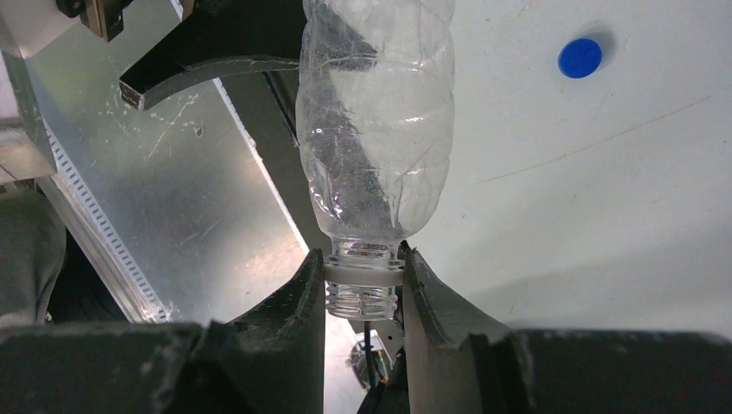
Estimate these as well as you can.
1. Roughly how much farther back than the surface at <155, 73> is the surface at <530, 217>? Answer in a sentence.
The surface at <530, 217> is more remote from the camera than the surface at <155, 73> by 21.6 cm.
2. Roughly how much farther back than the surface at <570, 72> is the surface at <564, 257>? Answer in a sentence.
The surface at <564, 257> is more remote from the camera than the surface at <570, 72> by 6.6 cm.
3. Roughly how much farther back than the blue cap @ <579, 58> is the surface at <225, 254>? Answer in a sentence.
The surface at <225, 254> is more remote from the camera than the blue cap @ <579, 58> by 23.8 cm.
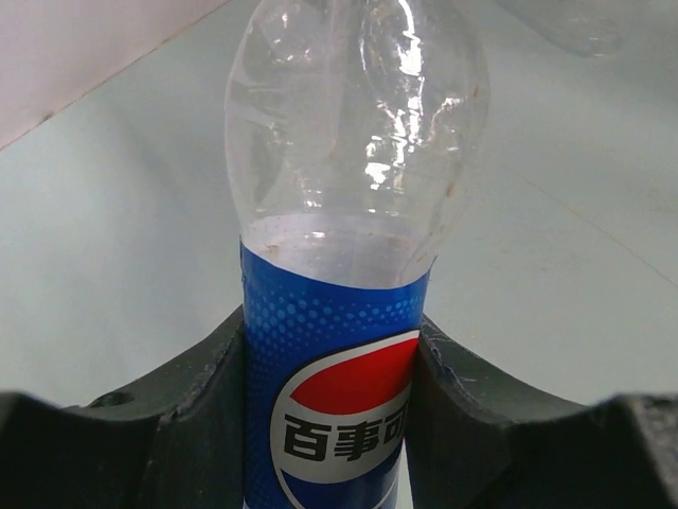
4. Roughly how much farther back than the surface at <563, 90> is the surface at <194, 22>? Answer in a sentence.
The surface at <194, 22> is more remote from the camera than the surface at <563, 90> by 17.3 cm.
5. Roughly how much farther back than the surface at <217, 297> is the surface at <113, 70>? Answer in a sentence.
The surface at <113, 70> is more remote from the camera than the surface at <217, 297> by 19.2 cm.
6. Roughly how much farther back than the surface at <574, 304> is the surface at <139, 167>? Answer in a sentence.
The surface at <139, 167> is more remote from the camera than the surface at <574, 304> by 15.6 cm.
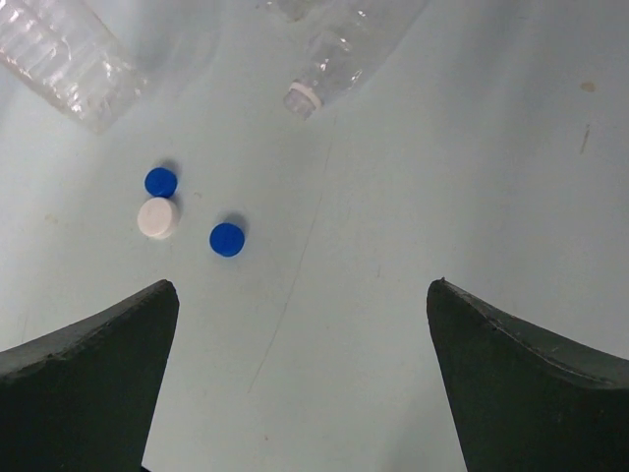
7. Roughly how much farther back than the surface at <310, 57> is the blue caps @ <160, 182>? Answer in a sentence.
The blue caps @ <160, 182> are more remote from the camera than the surface at <310, 57> by 5.4 cm.
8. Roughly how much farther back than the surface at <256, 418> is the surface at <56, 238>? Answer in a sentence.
The surface at <56, 238> is more remote from the camera than the surface at <256, 418> by 8.9 cm.
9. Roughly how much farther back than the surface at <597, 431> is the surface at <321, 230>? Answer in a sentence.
The surface at <321, 230> is more remote from the camera than the surface at <597, 431> by 31.1 cm.
